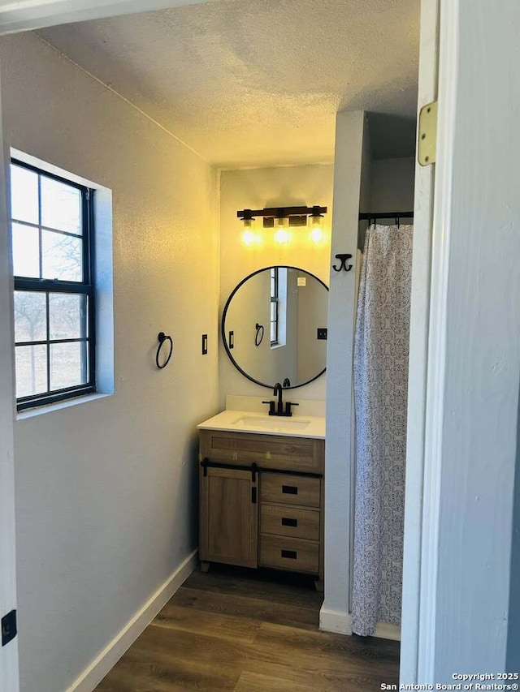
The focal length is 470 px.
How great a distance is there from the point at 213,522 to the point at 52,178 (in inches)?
81.0

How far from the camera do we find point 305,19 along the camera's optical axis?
58.6 inches

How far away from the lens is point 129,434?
7.18ft

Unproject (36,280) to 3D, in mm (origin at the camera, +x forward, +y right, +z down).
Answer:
(1709, -810, -239)

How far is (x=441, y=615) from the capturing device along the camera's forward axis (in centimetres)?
60

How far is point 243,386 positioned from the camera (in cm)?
329

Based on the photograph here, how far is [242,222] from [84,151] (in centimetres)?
149

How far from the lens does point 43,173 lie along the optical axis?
1.73 m

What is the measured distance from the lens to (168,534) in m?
2.61

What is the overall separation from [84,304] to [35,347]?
35 cm

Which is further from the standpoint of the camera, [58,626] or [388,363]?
[388,363]

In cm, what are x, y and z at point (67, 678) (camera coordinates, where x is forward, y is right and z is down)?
(178, -73, 126)

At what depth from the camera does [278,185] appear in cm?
311

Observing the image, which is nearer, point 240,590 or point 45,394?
point 45,394

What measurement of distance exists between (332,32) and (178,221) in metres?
1.31

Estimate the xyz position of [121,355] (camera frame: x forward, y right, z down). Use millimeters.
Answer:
(2096, -617, 43)

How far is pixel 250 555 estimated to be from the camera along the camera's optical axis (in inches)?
109

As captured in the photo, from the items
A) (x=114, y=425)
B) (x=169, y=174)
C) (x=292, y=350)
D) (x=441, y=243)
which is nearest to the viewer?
(x=441, y=243)

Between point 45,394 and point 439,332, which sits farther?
point 45,394

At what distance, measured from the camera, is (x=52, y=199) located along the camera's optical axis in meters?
1.80

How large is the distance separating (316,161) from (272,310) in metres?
0.99

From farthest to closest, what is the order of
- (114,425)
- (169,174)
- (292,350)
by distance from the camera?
(292,350)
(169,174)
(114,425)

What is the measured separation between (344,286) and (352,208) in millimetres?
376
